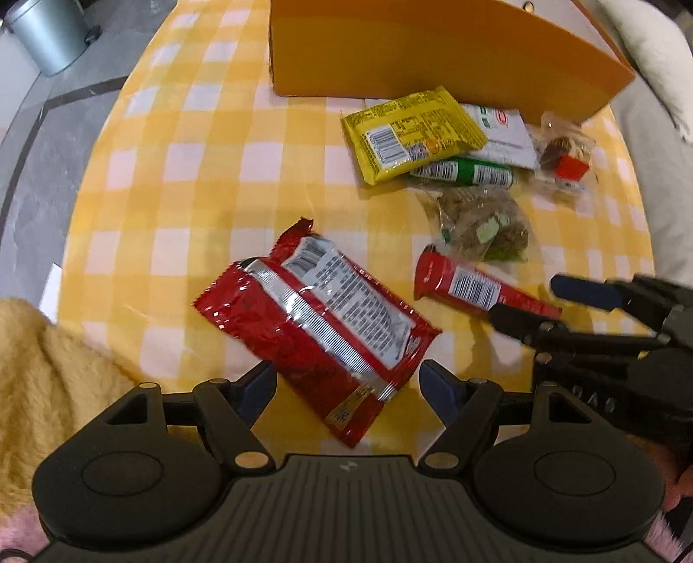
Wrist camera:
[request] How much is the distance from the surface at column 155, row 321 to the orange box at column 433, row 56?
[reply] Around 0.253 meters.
[request] Quick one: depth of the orange box at column 433, row 56?
[reply] Around 0.173 meters.
[request] What's the z-distance of the surface at column 106, row 141 from the camera?
[reply] Around 0.186 meters.
[request] how far is it the surface at column 341, row 177 to the surface at column 188, row 119
[reply] Around 0.127 meters.
